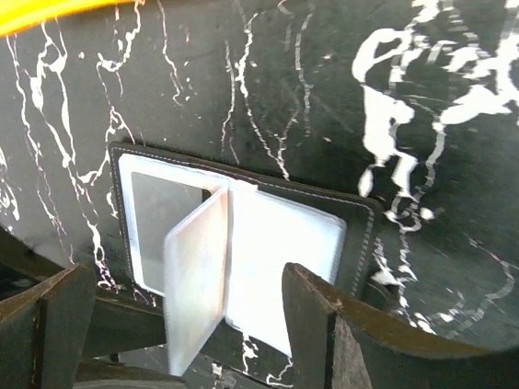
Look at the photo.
forward gripper travel left to the card holder at (221,221) (cm) ... 5.2
L/R of the card holder at (221,221) w.r.t. gripper ... right
